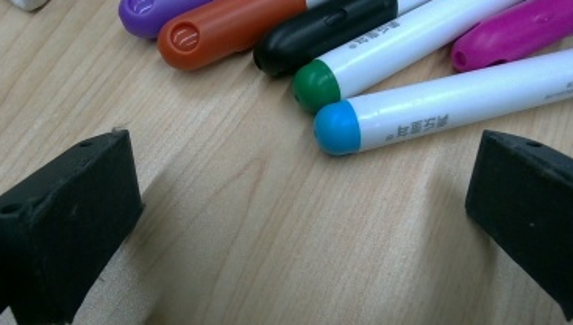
**Question:** Which of the spot at [241, 233] and the spot at [17, 19] is at the greater distance from the camera?
**Answer:** spot at [17, 19]

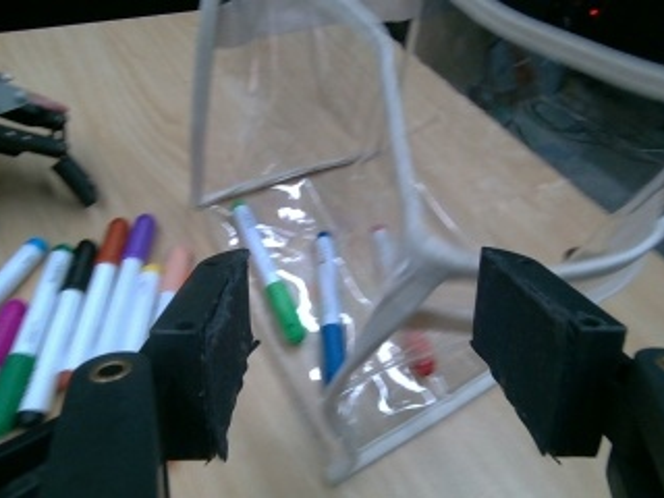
**Question:** Which of the spot at [67, 312] and the spot at [196, 413] is at the greater distance from the camera?
**Answer:** spot at [67, 312]

